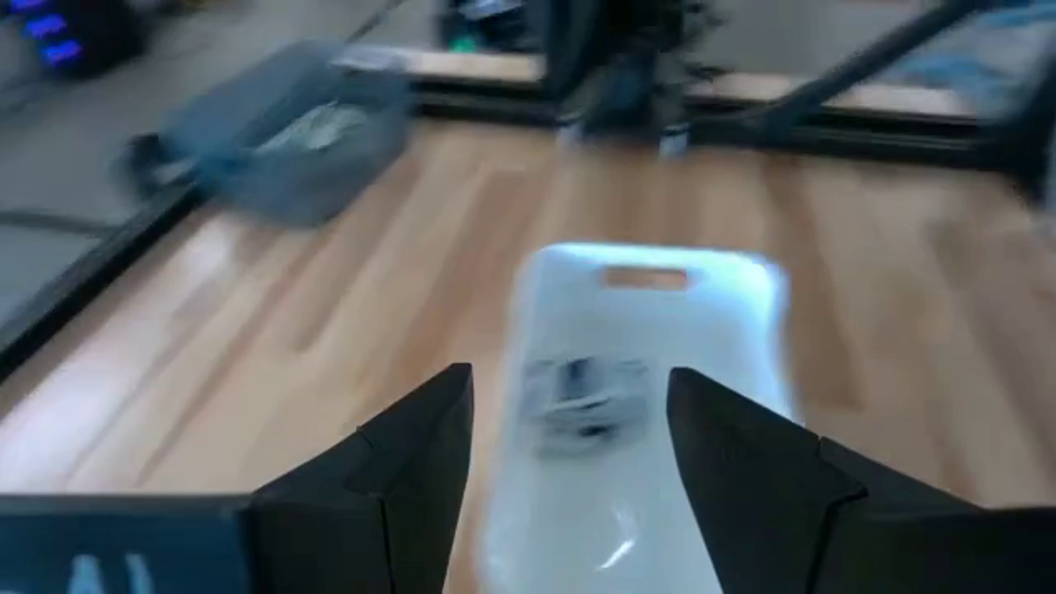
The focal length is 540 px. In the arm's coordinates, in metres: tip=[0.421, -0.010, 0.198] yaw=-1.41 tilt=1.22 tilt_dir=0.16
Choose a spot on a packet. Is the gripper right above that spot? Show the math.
Packet: pixel (576, 396)
Going straight down, the gripper lands: below the picture
Error right in the picture: about 0.016 m
Error up in the picture: about 0.138 m
Picture right, in the arm's axes = (cos(yaw), sin(yaw)) = (cos(-1.41), sin(-1.41)) = (0.160, -0.987)
Picture up, in the arm's axes = (-sin(yaw), cos(yaw)) = (0.987, 0.160)
Move = error right * picture right + error up * picture up = 0.016 * (0.160, -0.987) + 0.138 * (0.987, 0.160) = (0.139, 0.006) m
Goal = tip + move = (0.421, -0.010) + (0.139, 0.006) = (0.560, -0.004) m
Distance to move = sqrt(0.139^2 + 0.006^2) = 0.139 m
Lined up (within 0.02 m)? 0.139 >= 0.02, so no
